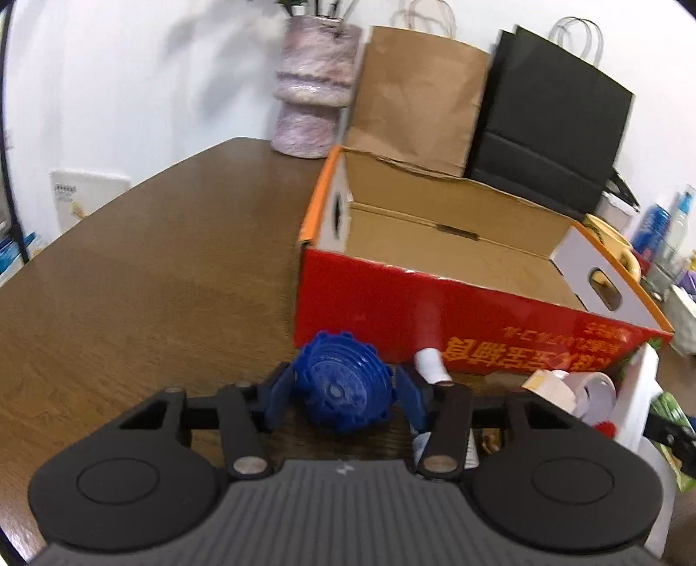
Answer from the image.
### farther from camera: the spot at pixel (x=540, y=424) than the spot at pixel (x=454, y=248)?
no

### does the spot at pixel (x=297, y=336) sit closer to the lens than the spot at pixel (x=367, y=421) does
no

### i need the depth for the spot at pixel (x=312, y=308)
16.8 centimetres

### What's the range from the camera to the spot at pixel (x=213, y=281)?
22.5 centimetres

